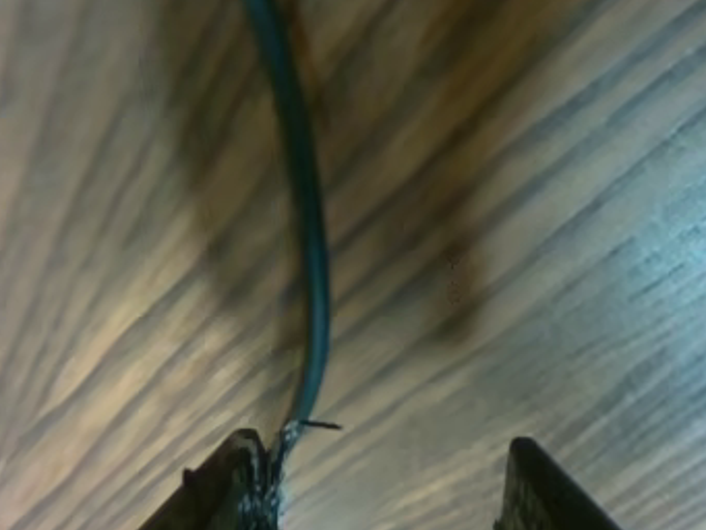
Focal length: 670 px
**Distance of the spot at (x=30, y=311) from the lens?
(a) 2.9 cm (b) 12.7 cm (c) 6.1 cm**
b

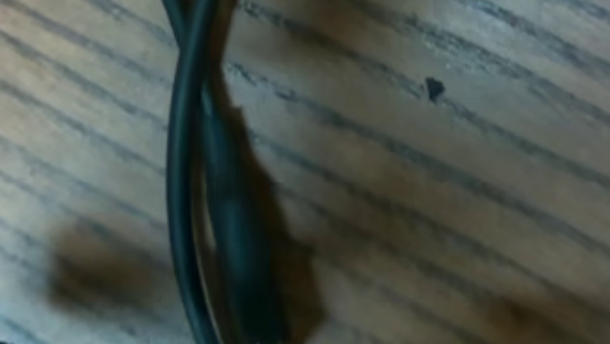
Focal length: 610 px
**Distance of the spot at (x=481, y=55) from the lens?
(a) 5.6 cm (b) 10.2 cm**
b

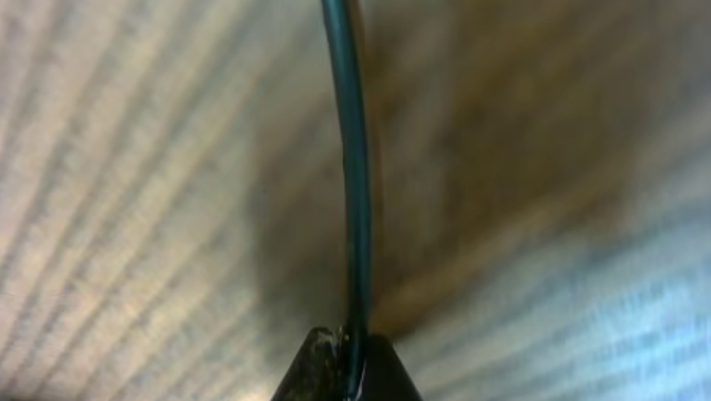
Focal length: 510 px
**Distance of the spot at (x=678, y=141) from the lens?
(a) 7.5 cm (b) 13.1 cm**
a

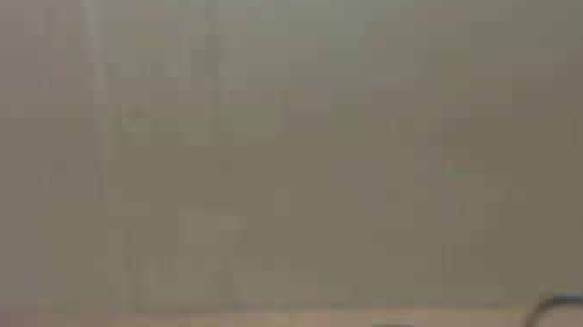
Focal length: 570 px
**Distance of the spot at (x=533, y=106) from the lens?
(a) 32.1 cm (b) 57.6 cm (c) 17.9 cm (d) 103.5 cm**
b

